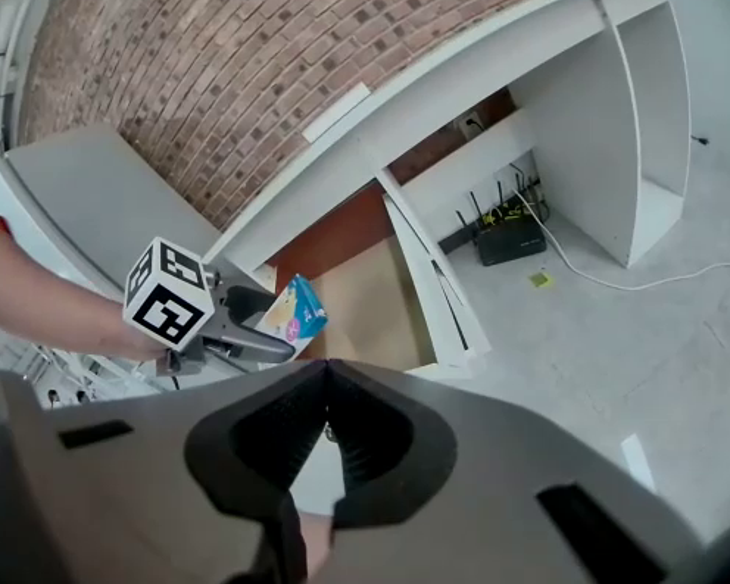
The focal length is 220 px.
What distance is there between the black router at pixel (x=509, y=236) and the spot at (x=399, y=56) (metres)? 0.766 metres
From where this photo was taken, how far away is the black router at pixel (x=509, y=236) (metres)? 0.790 metres
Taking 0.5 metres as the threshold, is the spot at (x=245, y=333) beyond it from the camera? No
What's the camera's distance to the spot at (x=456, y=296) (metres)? 0.481 metres
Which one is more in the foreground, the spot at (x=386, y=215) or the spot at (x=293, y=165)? The spot at (x=293, y=165)
